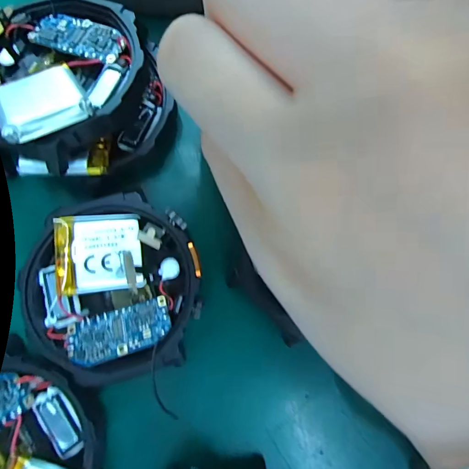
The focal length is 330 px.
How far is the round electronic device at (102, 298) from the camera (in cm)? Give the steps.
Edge pixels: (110, 195), (110, 384)
Real size ≈ 5.2 cm
Size in pixels = 384 - 195 = 189 px
Distance from the camera = focal length × real size / size in pixels = 330 × 5.2 / 189 = 9.1 cm
